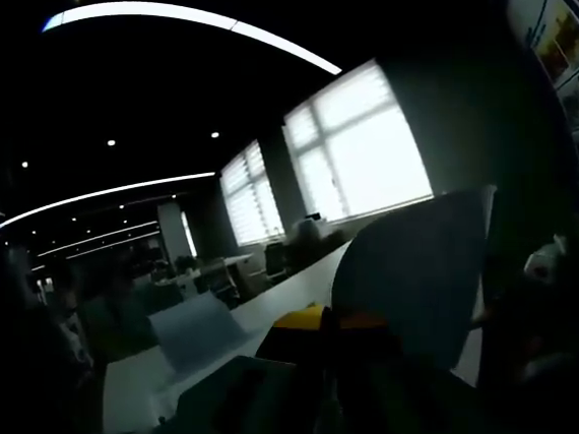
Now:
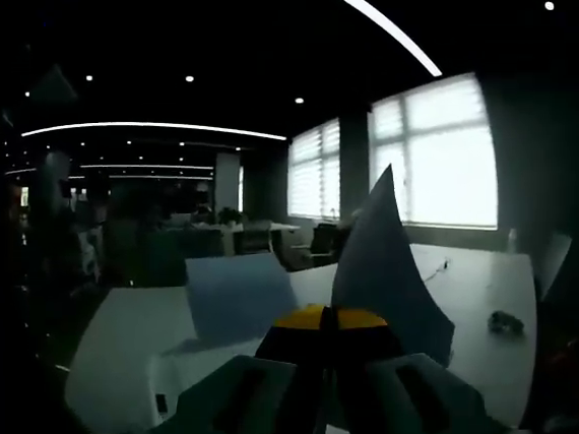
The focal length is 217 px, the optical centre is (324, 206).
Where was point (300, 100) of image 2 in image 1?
[215, 134]
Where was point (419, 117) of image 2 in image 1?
[330, 116]
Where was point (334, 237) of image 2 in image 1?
[286, 253]
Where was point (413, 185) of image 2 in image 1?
[342, 182]
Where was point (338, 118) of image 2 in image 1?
[257, 139]
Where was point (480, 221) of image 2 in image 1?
[416, 194]
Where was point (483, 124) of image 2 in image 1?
[392, 105]
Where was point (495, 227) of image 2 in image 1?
[431, 195]
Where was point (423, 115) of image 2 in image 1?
[333, 113]
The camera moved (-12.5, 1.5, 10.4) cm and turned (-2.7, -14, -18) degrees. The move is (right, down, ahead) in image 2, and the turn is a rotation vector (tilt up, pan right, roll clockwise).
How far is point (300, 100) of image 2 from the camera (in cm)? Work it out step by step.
Match in image 1: (215, 134)
Lens distortion: too large to triangulate
Depth by eye ~ 289.6 cm
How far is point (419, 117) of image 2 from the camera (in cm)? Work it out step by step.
Match in image 1: (330, 116)
Lens distortion: too large to triangulate
Depth by eye ~ 250.4 cm
